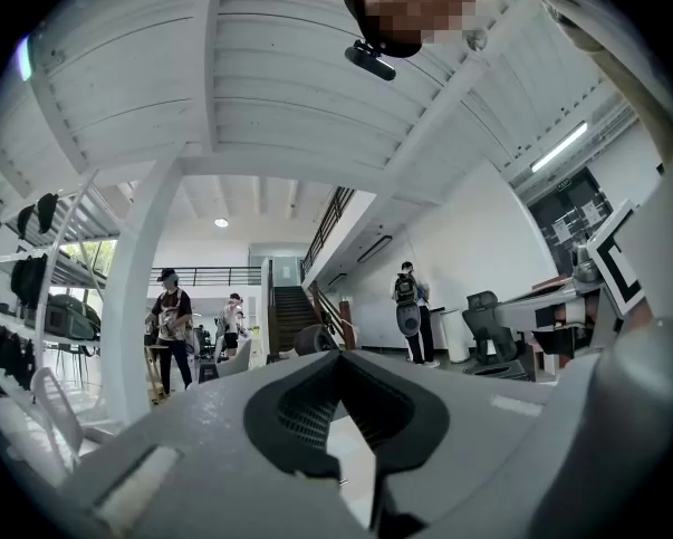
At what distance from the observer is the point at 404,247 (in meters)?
3.389

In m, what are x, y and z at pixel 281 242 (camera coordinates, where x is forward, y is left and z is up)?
(5.400, 1.820, 0.894)

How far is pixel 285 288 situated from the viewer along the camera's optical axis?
222.71 inches

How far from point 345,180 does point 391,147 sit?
70.0cm

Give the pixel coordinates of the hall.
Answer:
(172,323)

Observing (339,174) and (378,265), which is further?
(378,265)

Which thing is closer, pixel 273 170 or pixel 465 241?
pixel 273 170

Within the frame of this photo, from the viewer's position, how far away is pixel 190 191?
9.747 feet

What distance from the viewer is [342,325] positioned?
3.246m

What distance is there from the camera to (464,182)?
2069 millimetres

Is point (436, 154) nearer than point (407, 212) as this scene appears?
Yes

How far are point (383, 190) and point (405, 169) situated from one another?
46.2 cm

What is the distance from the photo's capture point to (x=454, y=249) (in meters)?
2.354

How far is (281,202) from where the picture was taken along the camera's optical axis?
403.7cm

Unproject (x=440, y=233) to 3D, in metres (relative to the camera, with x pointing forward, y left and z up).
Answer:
(2.594, -1.786, 0.612)

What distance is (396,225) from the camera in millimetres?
3355

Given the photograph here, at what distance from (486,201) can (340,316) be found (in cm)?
315.2

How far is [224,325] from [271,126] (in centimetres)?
329.3
